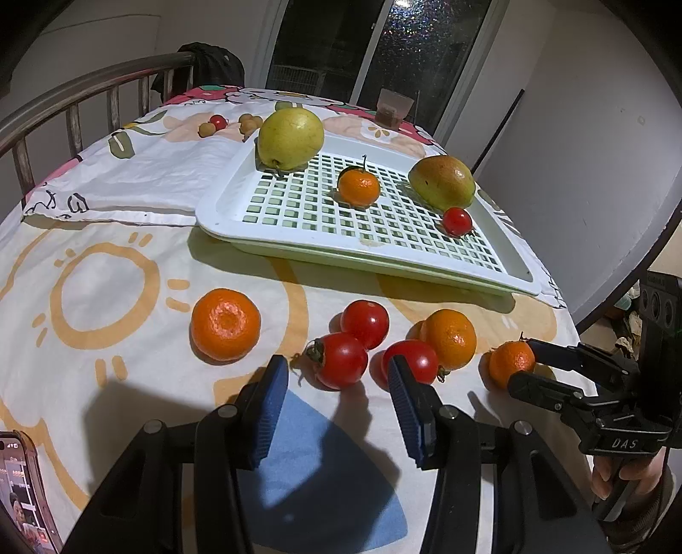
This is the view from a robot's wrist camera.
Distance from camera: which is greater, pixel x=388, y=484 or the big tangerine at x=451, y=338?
The big tangerine at x=451, y=338.
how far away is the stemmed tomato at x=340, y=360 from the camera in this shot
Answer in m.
Around 0.123 meters.
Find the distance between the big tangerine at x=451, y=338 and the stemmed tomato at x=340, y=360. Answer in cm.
Around 7.2 centimeters.
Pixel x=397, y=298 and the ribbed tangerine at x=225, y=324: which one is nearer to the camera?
The ribbed tangerine at x=225, y=324.
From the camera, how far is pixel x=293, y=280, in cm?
Around 17.7 centimeters.
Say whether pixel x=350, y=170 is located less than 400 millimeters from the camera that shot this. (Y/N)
Y.
